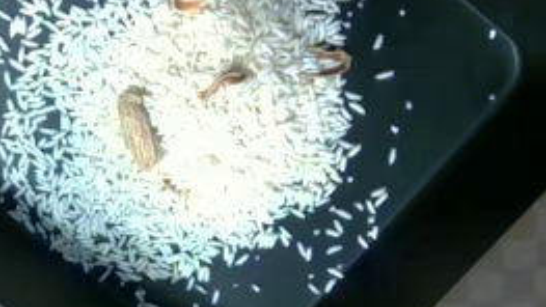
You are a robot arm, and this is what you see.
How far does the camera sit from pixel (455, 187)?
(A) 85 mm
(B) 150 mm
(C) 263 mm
C
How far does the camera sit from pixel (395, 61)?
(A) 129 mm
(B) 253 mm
B
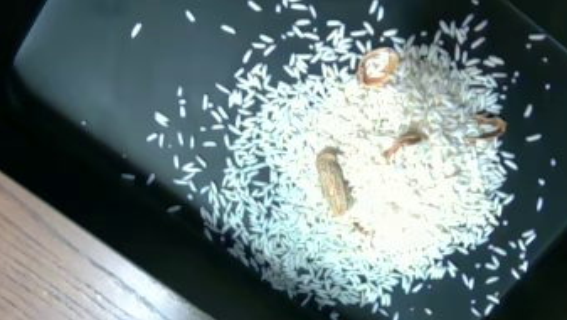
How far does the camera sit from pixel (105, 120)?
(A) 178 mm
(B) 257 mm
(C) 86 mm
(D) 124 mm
B
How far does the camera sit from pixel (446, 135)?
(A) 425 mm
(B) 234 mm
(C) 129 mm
B
